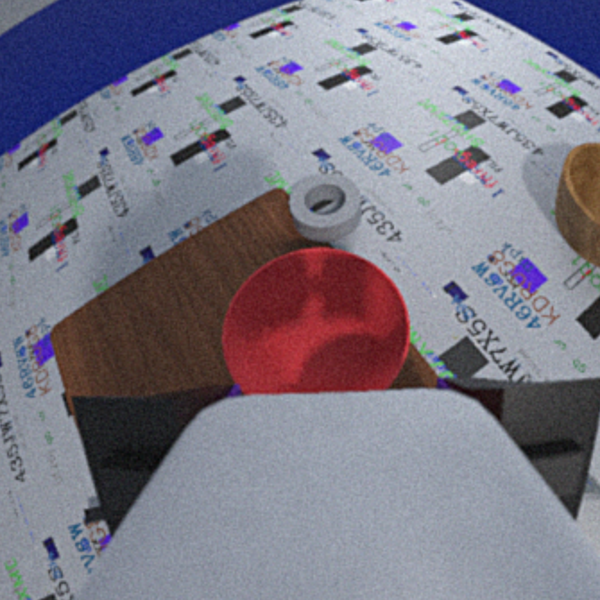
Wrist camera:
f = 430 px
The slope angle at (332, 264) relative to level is 67 degrees.
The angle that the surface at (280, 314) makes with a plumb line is 37 degrees.
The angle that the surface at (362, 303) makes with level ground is 55 degrees.
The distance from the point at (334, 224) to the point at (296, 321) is 7.6 cm.
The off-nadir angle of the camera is 29 degrees.
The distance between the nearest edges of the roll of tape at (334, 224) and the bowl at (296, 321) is 4.4 cm.
